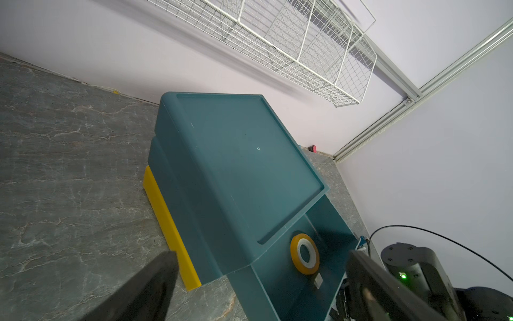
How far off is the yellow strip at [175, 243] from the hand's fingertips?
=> 251 millimeters
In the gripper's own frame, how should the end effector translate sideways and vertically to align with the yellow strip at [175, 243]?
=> left: 135 millimeters, down: 159 millimeters
